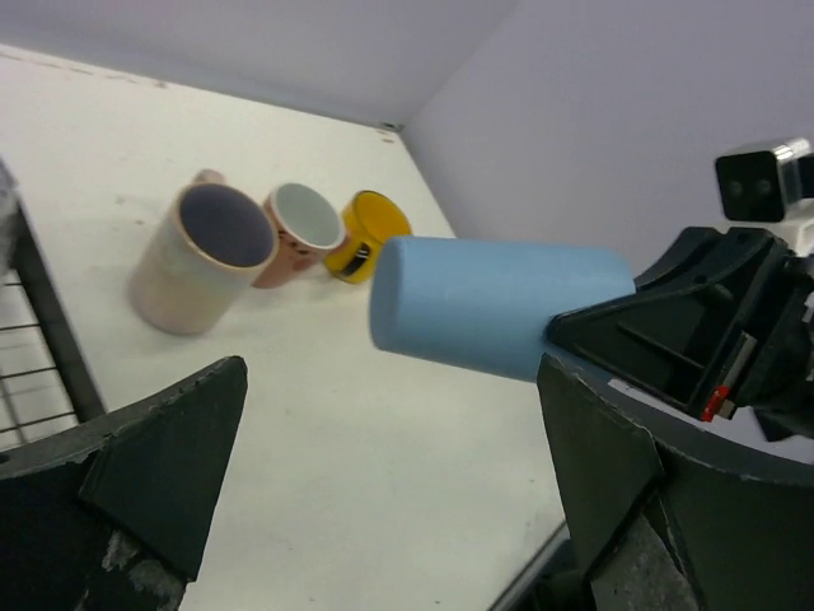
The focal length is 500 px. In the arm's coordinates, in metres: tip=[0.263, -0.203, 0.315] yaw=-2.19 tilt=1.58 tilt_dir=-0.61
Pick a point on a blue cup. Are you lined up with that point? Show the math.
Blue cup: pixel (471, 304)
Going straight down, the gripper lands at: (111, 591)
Offset right in the picture: about 0.061 m
Offset up in the picture: about 0.084 m
Picture right, in the arm's axes = (cos(yaw), sin(yaw)) = (cos(-2.19), sin(-2.19)) = (-0.580, -0.814)
Picture up, in the arm's axes = (-sin(yaw), cos(yaw)) = (0.814, -0.580)
Move = offset right * picture right + offset up * picture up = 0.061 * (-0.580, -0.814) + 0.084 * (0.814, -0.580) = (0.033, -0.098) m
New position = tip + move = (0.263, -0.203) + (0.033, -0.098) = (0.296, -0.301) m
Distance to move = sqrt(0.033^2 + (-0.098)^2) = 0.103 m
Lined up (within 0.02 m)? 0.103 >= 0.02, so no
